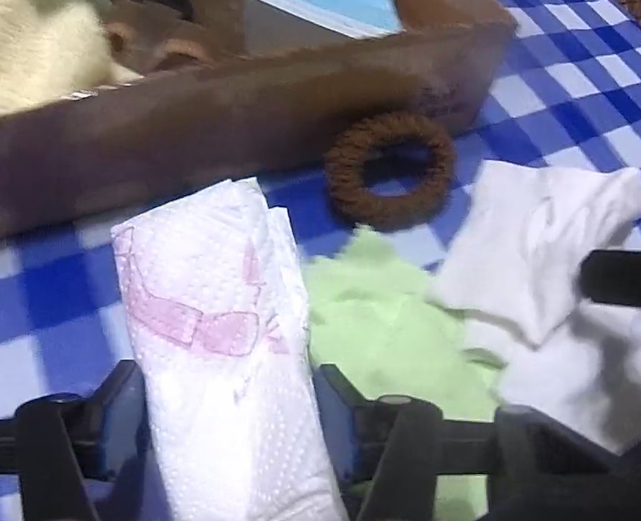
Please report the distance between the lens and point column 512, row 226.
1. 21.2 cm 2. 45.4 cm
1.
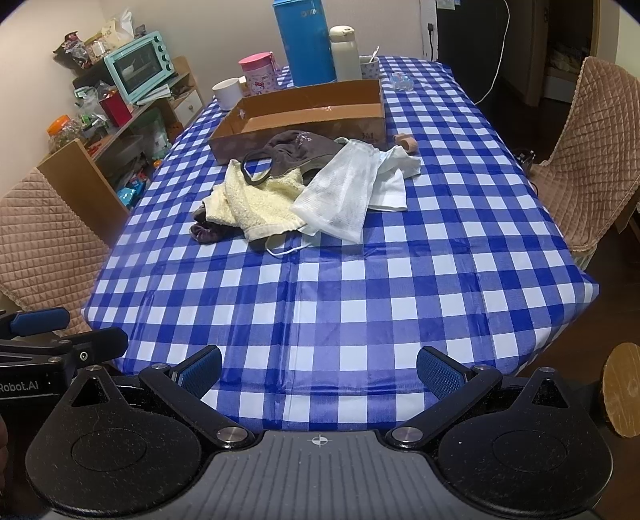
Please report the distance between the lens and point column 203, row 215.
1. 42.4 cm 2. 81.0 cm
1.
